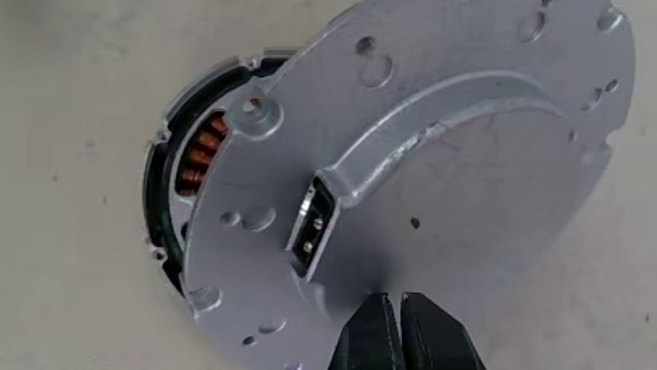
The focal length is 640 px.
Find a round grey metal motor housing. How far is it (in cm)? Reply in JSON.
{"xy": [412, 152], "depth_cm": 9.2}
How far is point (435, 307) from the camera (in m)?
0.09
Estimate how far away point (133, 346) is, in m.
0.17
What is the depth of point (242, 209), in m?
0.09
